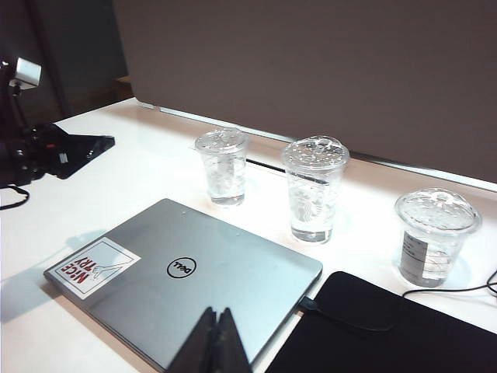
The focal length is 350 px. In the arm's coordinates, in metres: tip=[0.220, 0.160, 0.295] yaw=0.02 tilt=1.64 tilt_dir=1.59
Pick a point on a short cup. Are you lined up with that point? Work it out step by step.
Short cup: at (435, 237)
Going straight down, the gripper lands: below the picture
Error right in the picture ≈ 0.209 m
Error up in the picture ≈ 0.273 m
Picture right, in the arm's axes = (cos(yaw), sin(yaw)) = (cos(0.02), sin(0.02)) = (1.000, 0.020)
Picture up, in the arm's axes = (-sin(yaw), cos(yaw)) = (-0.020, 1.000)
Move = error right × picture right + error up × picture up = 0.209 × (1.000, 0.020) + 0.273 × (-0.020, 1.000) = (0.204, 0.277) m
Goal = tip + move = (0.220, 0.160) + (0.204, 0.277) = (0.424, 0.437) m
Length of the move = √(0.204² + 0.277²) = 0.344 m
Lined up (within 0.02 m)? 0.344 ≥ 0.02, so no
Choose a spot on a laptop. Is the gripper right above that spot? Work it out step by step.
Laptop: at (194, 273)
Going straight down, the gripper lands: below the picture
Error right in the picture ≈ -0.084 m
Error up in the picture ≈ 0.300 m
Picture right, in the arm's axes = (cos(yaw), sin(yaw)) = (cos(0.02), sin(0.02)) = (1.000, 0.020)
Picture up, in the arm's axes = (-sin(yaw), cos(yaw)) = (-0.020, 1.000)
Move = error right × picture right + error up × picture up = -0.084 × (1.000, 0.020) + 0.300 × (-0.020, 1.000) = (-0.090, 0.298) m
Goal = tip + move = (0.220, 0.160) + (-0.090, 0.298) = (0.130, 0.458) m
Length of the move = √((-0.090)² + 0.298²) = 0.311 m
Lined up (within 0.02 m)? 0.311 ≥ 0.02, so no
